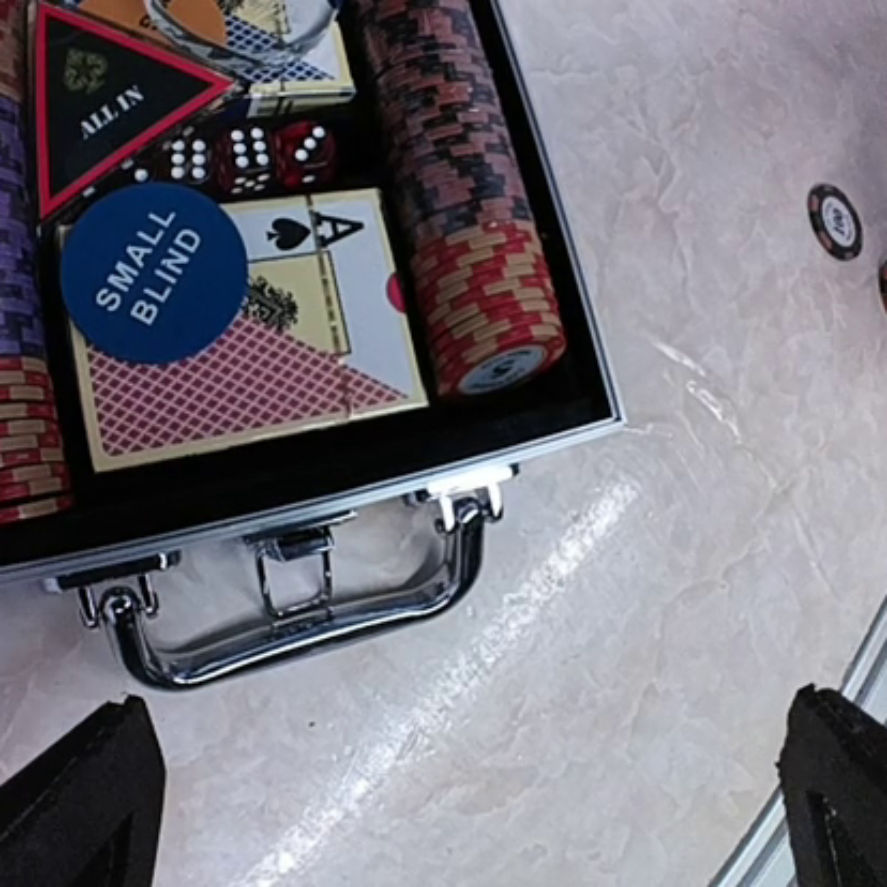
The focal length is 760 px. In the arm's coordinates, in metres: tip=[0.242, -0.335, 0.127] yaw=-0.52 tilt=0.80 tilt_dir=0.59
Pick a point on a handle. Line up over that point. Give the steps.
Handle: pixel (320, 624)
Where the gripper would land: (298, 654)
Gap right in the picture ≈ 0.007 m
Gap up in the picture ≈ 0.008 m
Picture right, in the arm's axes = (cos(yaw), sin(yaw)) = (cos(-0.52), sin(-0.52)) = (0.868, -0.497)
Picture up, in the arm's axes = (-sin(yaw), cos(yaw)) = (0.497, 0.868)
Move = gap right * picture right + gap up * picture up = 0.007 * (0.868, -0.497) + 0.008 * (0.497, 0.868) = (0.010, 0.003) m
Goal = tip + move = (0.242, -0.335) + (0.010, 0.003) = (0.252, -0.332) m
Length of the move = sqrt(0.010^2 + 0.003^2) = 0.010 m
Lined up already (within 0.02 m)? 0.010 < 0.02, so yes
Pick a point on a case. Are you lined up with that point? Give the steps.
Case: pixel (273, 495)
Where the gripper would land: (298, 654)
Gap right in the picture ≈ -0.010 m
Gap up in the picture ≈ 0.042 m
Picture right, in the arm's axes = (cos(yaw), sin(yaw)) = (cos(-0.52), sin(-0.52)) = (0.868, -0.497)
Picture up, in the arm's axes = (-sin(yaw), cos(yaw)) = (0.497, 0.868)
Move = gap right * picture right + gap up * picture up = -0.010 * (0.868, -0.497) + 0.042 * (0.497, 0.868) = (0.012, 0.041) m
Goal = tip + move = (0.242, -0.335) + (0.012, 0.041) = (0.254, -0.294) m
Length of the move = sqrt(0.012^2 + 0.041^2) = 0.043 m
Lined up (within 0.02 m)? 0.043 >= 0.02, so no
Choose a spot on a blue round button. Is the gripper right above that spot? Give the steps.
Blue round button: pixel (153, 260)
Where the gripper would land: (298, 654)
Gap right in the picture ≈ -0.044 m
Gap up in the picture ≈ 0.099 m
Picture right, in the arm's axes = (cos(yaw), sin(yaw)) = (cos(-0.52), sin(-0.52)) = (0.868, -0.497)
Picture up, in the arm's axes = (-sin(yaw), cos(yaw)) = (0.497, 0.868)
Move = gap right * picture right + gap up * picture up = -0.044 * (0.868, -0.497) + 0.099 * (0.497, 0.868) = (0.011, 0.108) m
Goal = tip + move = (0.242, -0.335) + (0.011, 0.108) = (0.253, -0.227) m
Length of the move = sqrt(0.011^2 + 0.108^2) = 0.109 m
Lined up (within 0.02 m)? 0.109 >= 0.02, so no
